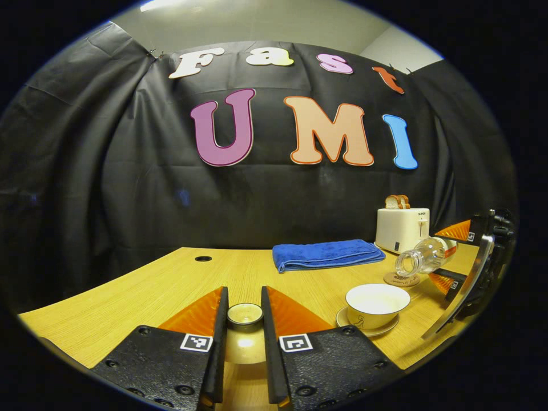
closer: point (x=169, y=200) or point (x=138, y=195) = Point (x=138, y=195).
nearer to lens (point (x=296, y=284) / point (x=291, y=114)) = Point (x=296, y=284).
point (x=359, y=142) z distance from camera = 25.2 inches.
straight-line distance point (x=226, y=182) to point (x=296, y=284) = 18.4 inches.
depth of point (x=109, y=213) = 16.6 inches.
point (x=226, y=182) distance from lens = 25.6 inches.
